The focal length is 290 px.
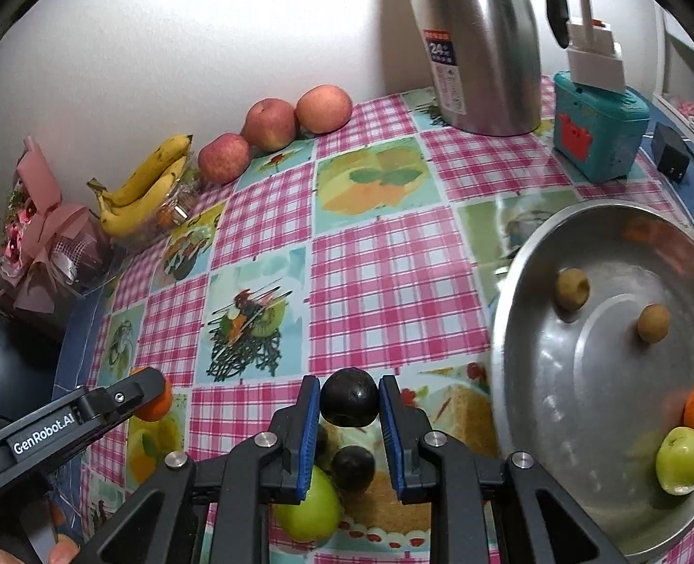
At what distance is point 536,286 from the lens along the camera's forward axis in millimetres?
147

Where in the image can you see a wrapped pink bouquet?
(46, 248)

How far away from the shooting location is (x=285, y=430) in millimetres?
81

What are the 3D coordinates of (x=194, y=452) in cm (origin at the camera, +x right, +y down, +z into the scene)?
(-12.8, 13.8, 18.9)

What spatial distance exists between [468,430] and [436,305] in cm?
8.1

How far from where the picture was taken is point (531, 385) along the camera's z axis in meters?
0.134

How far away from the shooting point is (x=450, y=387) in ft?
0.507

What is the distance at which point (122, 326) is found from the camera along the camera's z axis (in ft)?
1.048

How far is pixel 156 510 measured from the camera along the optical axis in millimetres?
44

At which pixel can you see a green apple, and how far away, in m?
(310, 511), 0.115 m

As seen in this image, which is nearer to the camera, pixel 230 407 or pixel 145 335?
pixel 230 407

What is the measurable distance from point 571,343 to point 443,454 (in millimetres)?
133

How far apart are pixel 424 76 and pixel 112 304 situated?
0.583 meters

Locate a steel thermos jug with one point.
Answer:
(481, 52)

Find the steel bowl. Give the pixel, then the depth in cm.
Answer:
[529, 277], 14.3 cm

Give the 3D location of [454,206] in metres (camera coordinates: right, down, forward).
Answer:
(0.085, -0.061, 0.218)

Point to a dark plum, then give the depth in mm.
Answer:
(350, 397), 110 mm

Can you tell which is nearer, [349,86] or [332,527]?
[332,527]

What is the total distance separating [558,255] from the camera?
0.149 meters

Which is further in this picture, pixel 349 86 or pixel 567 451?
pixel 349 86

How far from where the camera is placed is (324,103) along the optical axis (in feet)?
1.015

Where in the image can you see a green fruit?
[682, 461]

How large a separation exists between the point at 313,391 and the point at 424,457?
49mm
